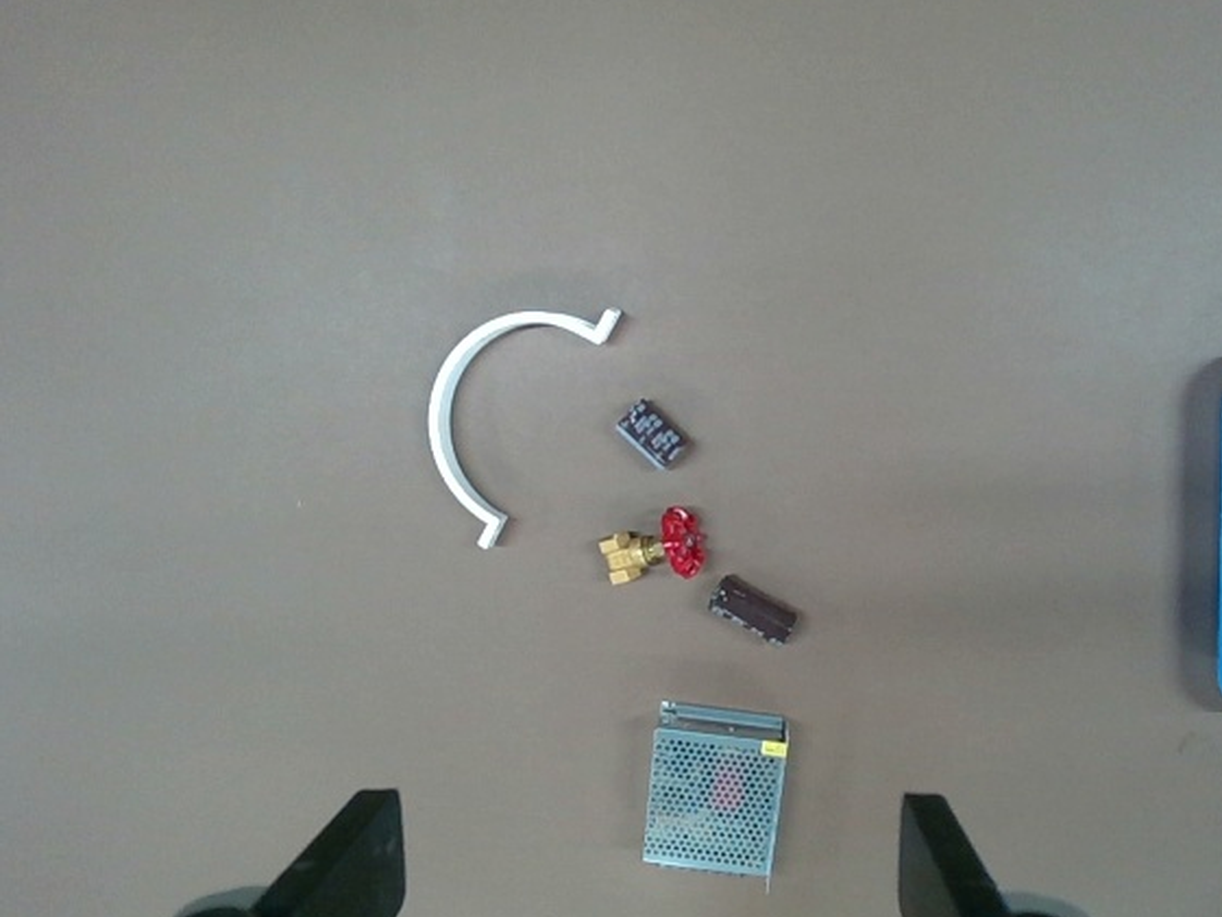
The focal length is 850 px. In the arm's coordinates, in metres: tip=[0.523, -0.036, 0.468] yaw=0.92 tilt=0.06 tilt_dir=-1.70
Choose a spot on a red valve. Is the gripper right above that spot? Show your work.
Red valve: at (685, 549)
Spot straight below the gripper: (724, 528)
Offset right in the image ~ -0.026 m
Offset up in the image ~ -0.009 m
Image right, in the arm's axes = (cos(yaw), sin(yaw)) = (cos(0.92), sin(0.92)) = (0.606, 0.796)
Image up, in the arm's axes = (-sin(yaw), cos(yaw)) = (-0.796, 0.606)
Move = offset right * image right + offset up * image up = -0.026 * (0.606, 0.796) + (-0.009) * (-0.796, 0.606) = (-0.009, -0.026) m
Goal = tip + move = (0.523, -0.036) + (-0.009, -0.026) = (0.514, -0.062) m
Distance to move = sqrt((-0.009)**2 + (-0.026)**2) = 0.028 m
Lined up (within 0.02 m)? 0.028 >= 0.02, so no
